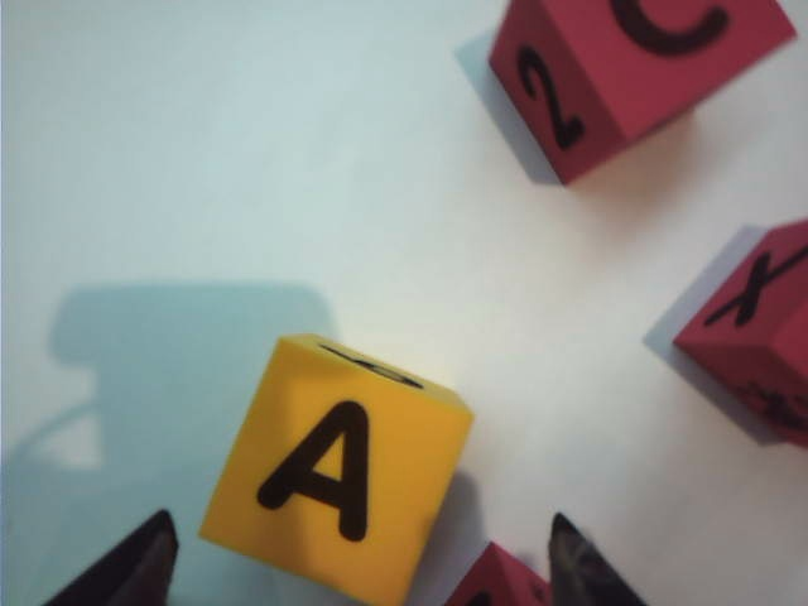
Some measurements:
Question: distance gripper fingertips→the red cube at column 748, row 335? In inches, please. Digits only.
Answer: 4.5

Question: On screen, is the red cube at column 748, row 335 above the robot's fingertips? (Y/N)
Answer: Y

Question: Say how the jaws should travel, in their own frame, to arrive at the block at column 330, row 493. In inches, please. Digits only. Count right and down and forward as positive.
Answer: -0.4, 0.9, 1.2

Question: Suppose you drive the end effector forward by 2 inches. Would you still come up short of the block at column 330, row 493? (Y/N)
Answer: N

